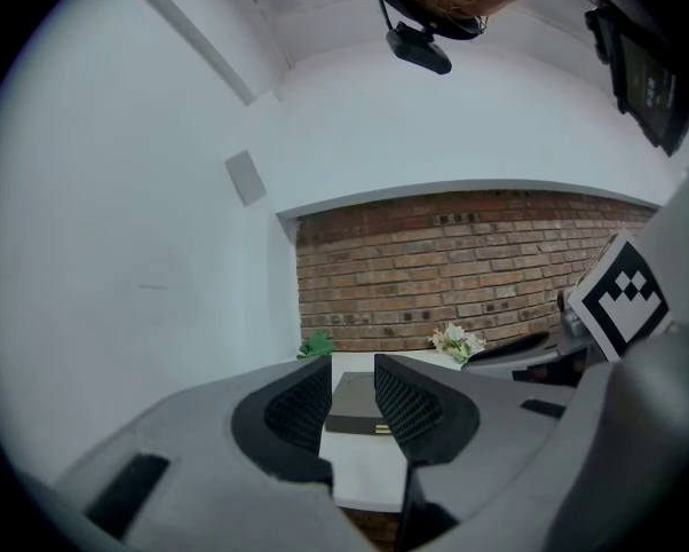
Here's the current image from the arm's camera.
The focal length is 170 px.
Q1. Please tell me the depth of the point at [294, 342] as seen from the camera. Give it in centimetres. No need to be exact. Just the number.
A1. 77

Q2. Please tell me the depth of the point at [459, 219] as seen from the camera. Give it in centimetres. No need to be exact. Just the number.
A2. 66

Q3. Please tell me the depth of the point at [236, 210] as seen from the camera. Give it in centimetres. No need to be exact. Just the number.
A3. 68

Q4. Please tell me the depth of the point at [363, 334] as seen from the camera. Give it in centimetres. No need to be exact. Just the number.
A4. 74

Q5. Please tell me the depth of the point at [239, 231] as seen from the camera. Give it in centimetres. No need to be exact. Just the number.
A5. 70

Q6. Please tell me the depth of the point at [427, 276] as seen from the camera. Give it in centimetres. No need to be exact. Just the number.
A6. 69

